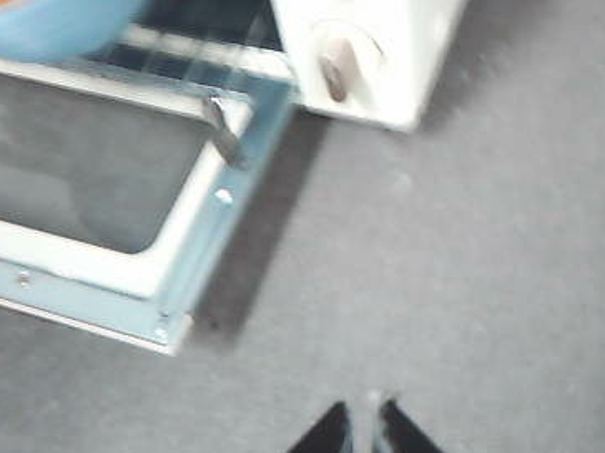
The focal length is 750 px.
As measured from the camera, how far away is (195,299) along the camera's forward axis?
1.159 ft

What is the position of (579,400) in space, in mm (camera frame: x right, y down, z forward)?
(132, 83, 344)

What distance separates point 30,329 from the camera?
0.411 meters

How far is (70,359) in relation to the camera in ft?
1.307

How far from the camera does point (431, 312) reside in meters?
0.380

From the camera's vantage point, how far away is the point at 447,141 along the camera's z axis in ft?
1.417

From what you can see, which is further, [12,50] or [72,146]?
[72,146]

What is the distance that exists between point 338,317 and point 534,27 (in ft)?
0.745

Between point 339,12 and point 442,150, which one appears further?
point 442,150

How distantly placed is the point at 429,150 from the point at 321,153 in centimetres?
6.3

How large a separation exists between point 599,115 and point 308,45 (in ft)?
0.581

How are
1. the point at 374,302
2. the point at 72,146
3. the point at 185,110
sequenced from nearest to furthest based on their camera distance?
the point at 374,302 → the point at 185,110 → the point at 72,146

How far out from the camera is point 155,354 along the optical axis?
15.43 inches

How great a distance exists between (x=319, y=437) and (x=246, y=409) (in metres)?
0.267

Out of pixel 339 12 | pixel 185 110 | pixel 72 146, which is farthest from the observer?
pixel 72 146

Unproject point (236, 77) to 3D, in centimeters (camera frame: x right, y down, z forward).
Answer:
(-3.6, -8.2, 42.5)

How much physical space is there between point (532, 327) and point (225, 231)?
6.33 inches

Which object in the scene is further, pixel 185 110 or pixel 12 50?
pixel 185 110

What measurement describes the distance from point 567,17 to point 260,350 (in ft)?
0.925

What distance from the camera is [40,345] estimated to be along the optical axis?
405mm

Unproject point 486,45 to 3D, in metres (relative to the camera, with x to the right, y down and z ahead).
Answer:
(0.114, -0.112, 0.464)

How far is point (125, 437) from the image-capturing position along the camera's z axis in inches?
14.63

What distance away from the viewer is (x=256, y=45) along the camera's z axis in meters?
0.423
